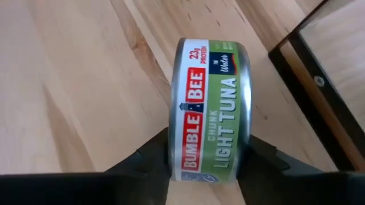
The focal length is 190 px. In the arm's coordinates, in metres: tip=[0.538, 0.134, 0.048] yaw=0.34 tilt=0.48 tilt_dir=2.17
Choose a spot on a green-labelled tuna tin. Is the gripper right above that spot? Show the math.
Green-labelled tuna tin: pixel (211, 111)
Spot straight below the gripper: (203, 134)
Error right in the picture ≈ 0.004 m
Error up in the picture ≈ 0.012 m
Picture right, in the arm's axes = (cos(yaw), sin(yaw)) = (cos(0.34), sin(0.34)) = (0.943, 0.333)
Picture up, in the arm's axes = (-sin(yaw), cos(yaw)) = (-0.333, 0.943)
Move = error right * picture right + error up * picture up = 0.004 * (0.943, 0.333) + 0.012 * (-0.333, 0.943) = (0.000, 0.013) m
Goal = tip + move = (0.538, 0.134) + (0.000, 0.013) = (0.538, 0.147) m
Distance to move = sqrt(0.000^2 + 0.013^2) = 0.013 m
Lined up (within 0.02 m)? 0.013 < 0.02, so yes
